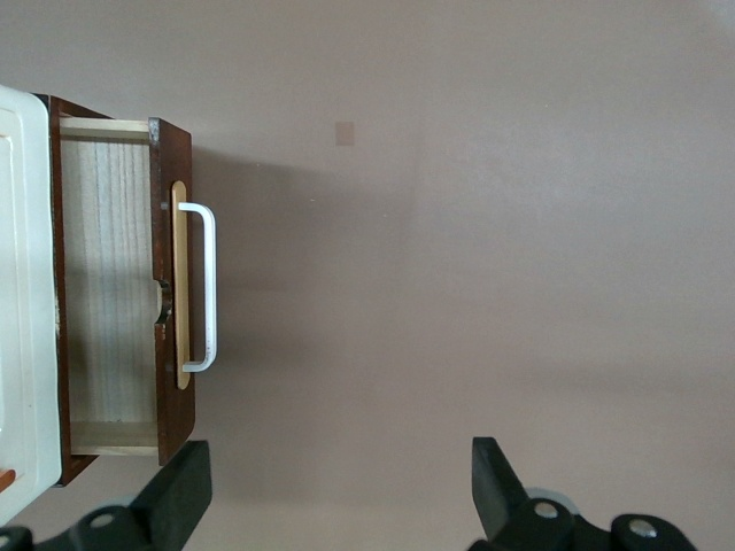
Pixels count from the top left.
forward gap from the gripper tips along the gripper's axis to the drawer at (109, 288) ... 27.4 cm
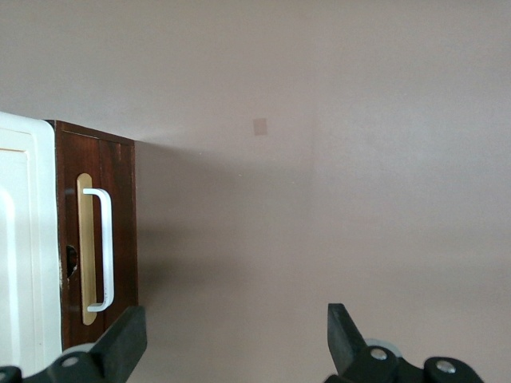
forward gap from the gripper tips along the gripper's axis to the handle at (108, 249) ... 24.7 cm
